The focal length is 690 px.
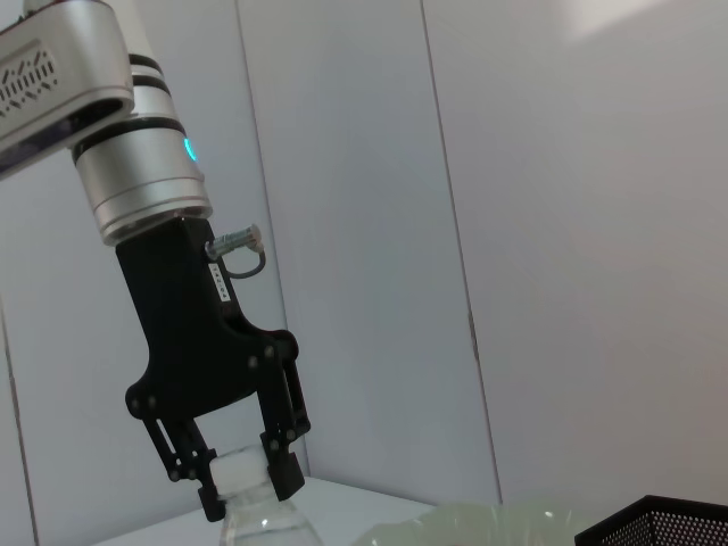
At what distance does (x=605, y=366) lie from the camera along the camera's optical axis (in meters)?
0.571

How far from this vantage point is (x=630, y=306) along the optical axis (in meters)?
0.546

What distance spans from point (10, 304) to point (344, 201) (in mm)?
401

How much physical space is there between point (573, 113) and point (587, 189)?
64mm

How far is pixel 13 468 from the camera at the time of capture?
0.783 meters

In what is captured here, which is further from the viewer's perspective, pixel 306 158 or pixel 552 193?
pixel 306 158

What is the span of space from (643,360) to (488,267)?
0.563ft

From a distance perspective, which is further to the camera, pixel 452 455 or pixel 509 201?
pixel 452 455

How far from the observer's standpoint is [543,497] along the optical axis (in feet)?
2.110

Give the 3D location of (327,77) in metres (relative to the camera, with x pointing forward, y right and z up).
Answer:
(0.842, -0.054, 0.240)

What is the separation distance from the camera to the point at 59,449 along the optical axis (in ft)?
2.669

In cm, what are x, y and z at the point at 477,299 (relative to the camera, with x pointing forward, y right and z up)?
(68.0, 10.4, -2.5)

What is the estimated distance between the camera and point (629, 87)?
527 mm

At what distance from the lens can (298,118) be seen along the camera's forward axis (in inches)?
35.59

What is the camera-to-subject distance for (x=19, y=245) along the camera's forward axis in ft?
2.645

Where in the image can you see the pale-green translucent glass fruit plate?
[478, 524]

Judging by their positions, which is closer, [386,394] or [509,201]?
[509,201]

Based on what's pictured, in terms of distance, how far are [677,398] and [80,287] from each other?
0.668m
